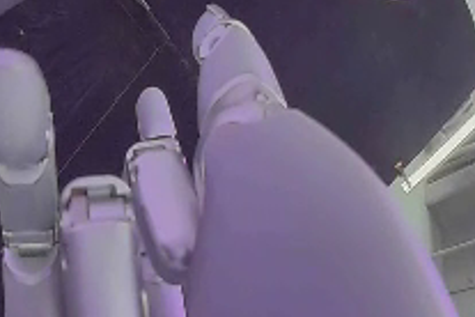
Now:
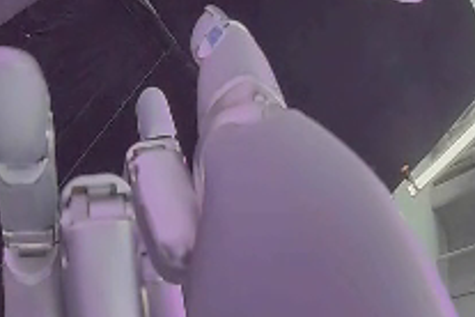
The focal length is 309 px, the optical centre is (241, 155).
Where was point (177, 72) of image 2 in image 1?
[172, 68]
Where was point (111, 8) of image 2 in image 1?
[104, 4]
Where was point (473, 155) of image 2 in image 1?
[467, 152]
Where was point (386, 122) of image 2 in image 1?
[379, 119]
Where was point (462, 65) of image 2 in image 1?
[455, 63]
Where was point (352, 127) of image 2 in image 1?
[345, 124]
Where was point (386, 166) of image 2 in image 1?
[382, 164]
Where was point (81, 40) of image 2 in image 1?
[74, 36]
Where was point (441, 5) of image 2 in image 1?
[434, 3]
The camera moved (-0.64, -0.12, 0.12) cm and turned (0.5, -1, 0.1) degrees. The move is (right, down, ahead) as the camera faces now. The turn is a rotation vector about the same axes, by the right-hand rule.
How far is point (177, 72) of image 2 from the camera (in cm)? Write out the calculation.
In image 1: (172, 68)
Lens distortion: too large to triangulate
Estimated depth: about 95.9 cm
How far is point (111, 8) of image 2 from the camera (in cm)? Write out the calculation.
In image 1: (104, 4)
Lens distortion: too large to triangulate
Estimated depth: about 81.1 cm
